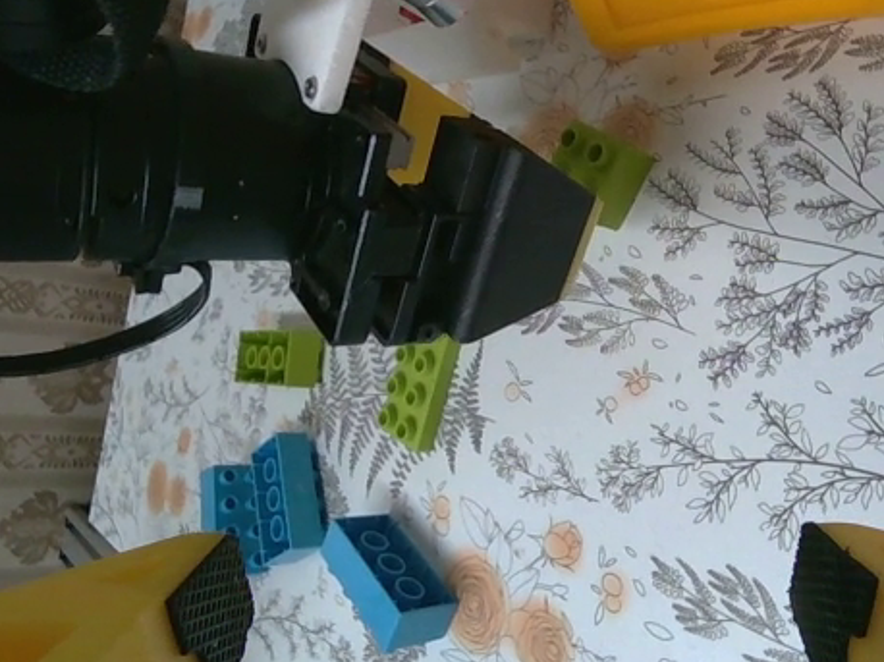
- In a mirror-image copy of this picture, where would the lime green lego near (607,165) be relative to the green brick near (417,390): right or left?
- Left
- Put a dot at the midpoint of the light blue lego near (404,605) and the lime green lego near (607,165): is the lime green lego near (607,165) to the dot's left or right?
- Right
